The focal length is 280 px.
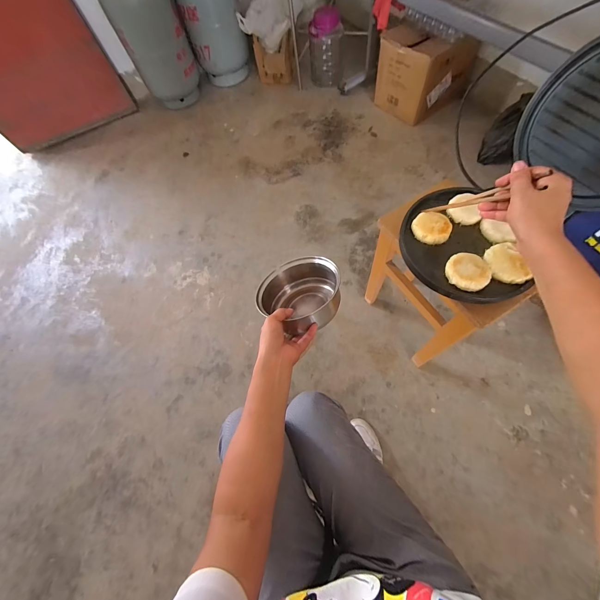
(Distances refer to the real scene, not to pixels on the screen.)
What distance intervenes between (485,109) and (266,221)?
1244 mm

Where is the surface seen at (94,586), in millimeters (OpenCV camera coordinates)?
(-535, 745, 716)

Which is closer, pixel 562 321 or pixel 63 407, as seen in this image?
pixel 562 321

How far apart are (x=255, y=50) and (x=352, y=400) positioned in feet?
6.067

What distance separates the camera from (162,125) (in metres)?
1.615

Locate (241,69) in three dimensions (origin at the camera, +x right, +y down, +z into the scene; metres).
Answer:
(-0.363, -1.421, 1.700)

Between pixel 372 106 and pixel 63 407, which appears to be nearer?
pixel 63 407

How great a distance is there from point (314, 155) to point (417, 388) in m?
1.136

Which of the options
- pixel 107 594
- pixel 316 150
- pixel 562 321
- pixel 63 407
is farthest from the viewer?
pixel 316 150

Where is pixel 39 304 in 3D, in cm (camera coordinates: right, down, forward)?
(-104.8, 1.8, 110.7)

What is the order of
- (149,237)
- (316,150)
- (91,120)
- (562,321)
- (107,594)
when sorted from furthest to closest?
(91,120) > (316,150) > (149,237) > (107,594) > (562,321)

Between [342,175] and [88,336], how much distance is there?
1.227 m

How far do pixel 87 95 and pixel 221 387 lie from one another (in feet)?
6.035

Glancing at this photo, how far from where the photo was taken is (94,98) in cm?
158.5

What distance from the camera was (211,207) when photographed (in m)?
1.277

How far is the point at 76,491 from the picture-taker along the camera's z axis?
0.809m

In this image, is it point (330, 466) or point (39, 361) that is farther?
point (39, 361)

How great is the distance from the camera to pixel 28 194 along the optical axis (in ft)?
4.754

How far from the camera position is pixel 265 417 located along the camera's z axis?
382mm

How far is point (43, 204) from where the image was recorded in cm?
140.0

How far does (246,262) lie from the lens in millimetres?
1131

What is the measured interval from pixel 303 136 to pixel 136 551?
1.724 m

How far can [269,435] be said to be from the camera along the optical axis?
378 millimetres
